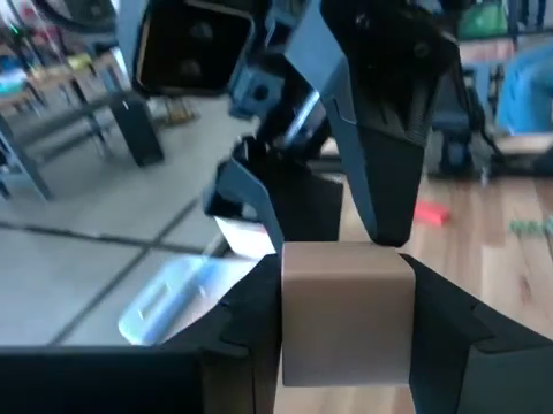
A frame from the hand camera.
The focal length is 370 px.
farther target (the spot at (x=32, y=331), the spot at (x=78, y=101)) ... The spot at (x=78, y=101).
more distant of the tan wooden block at (x=346, y=311) / the spot at (x=547, y=214) ... The spot at (x=547, y=214).
the spot at (x=491, y=393)-the spot at (x=84, y=276) closer to camera ... The spot at (x=491, y=393).
the spot at (x=168, y=206) distance from lens ... 2.95 m.
estimated 3D distance, the tan wooden block at (x=346, y=311) to the spot at (x=517, y=320) ... 0.46 m.
the spot at (x=547, y=214) → the spot at (x=168, y=206) length ... 2.69 m.
depth of the spot at (x=517, y=320) ... 0.43 m.
d(the spot at (x=32, y=331), the spot at (x=78, y=101)) ... 2.66 m.
